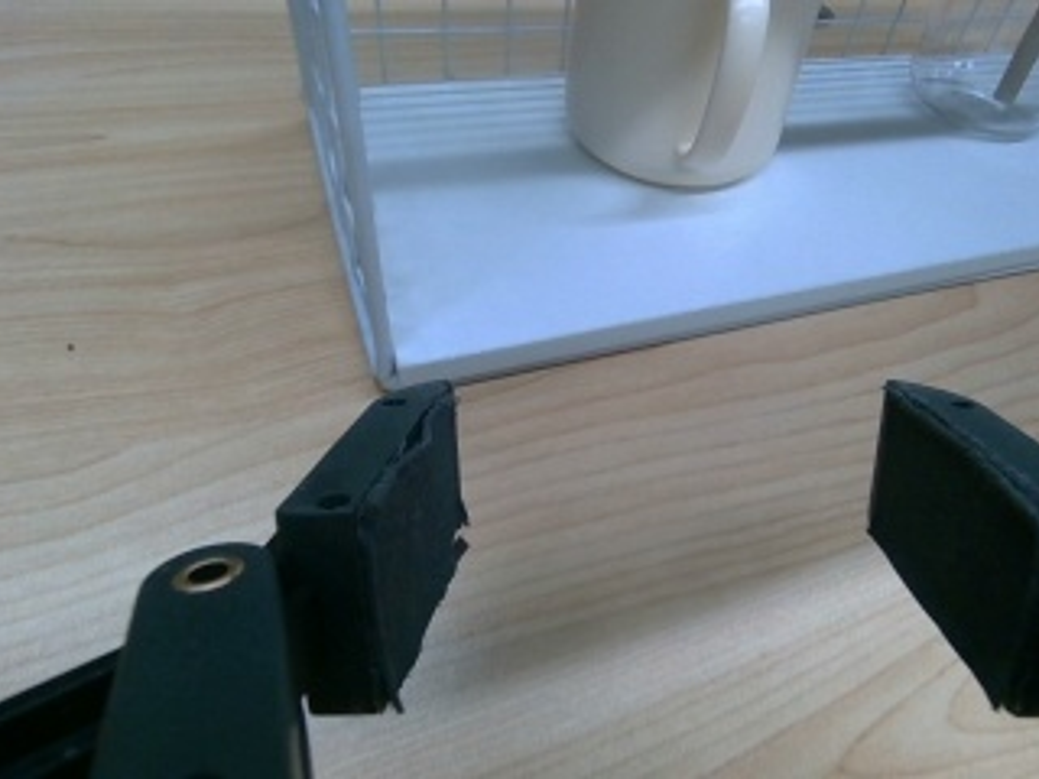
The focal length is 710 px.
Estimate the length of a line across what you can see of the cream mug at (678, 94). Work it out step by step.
Real span ≈ 7.8 cm
Edge pixels: (566, 94), (790, 94)
Span in the image = 790 − 566 = 224 px
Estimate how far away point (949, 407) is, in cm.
9.1
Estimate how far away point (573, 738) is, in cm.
15.1
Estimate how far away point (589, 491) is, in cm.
19.1
